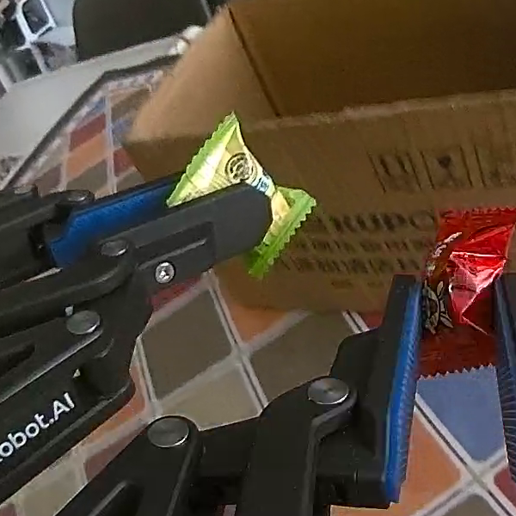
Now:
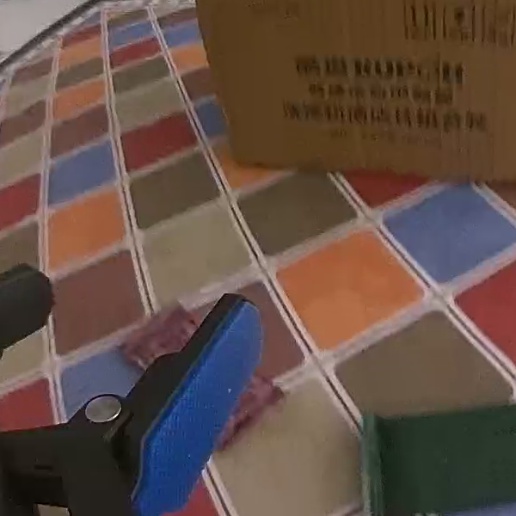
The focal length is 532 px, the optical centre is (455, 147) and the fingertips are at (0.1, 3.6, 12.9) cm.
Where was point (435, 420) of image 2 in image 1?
out of view
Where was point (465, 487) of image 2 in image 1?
out of view
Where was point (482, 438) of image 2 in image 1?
out of view
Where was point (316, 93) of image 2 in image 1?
[300, 250]
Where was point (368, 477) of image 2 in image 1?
out of view
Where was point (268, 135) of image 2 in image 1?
[266, 285]
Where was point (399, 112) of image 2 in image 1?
[403, 262]
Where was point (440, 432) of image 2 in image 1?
out of view
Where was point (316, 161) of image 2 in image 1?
[326, 304]
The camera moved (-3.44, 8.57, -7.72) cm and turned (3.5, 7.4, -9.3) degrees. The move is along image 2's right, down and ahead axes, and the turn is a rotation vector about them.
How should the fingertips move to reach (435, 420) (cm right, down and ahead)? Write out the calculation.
In image 1: out of view, so can't triangulate
Depth ≈ 21.5 cm
Right of the camera ≈ -0.9 cm
Down from the camera ≈ 12.2 cm
From the fingertips = (right, down, depth) - fingertips = (-0.9, 12.2, 21.5) - (0.1, 3.6, 12.9) = (-1.0, 8.6, 8.6) cm
Between the fingers? no
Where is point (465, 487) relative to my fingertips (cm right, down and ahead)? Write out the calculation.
In image 1: out of view, so can't triangulate
Depth ≈ 18.7 cm
Right of the camera ≈ 0.4 cm
Down from the camera ≈ 14.0 cm
From the fingertips = (right, down, depth) - fingertips = (0.4, 14.0, 18.7) - (0.1, 3.6, 12.9) = (0.3, 10.4, 5.8) cm
Between the fingers? no
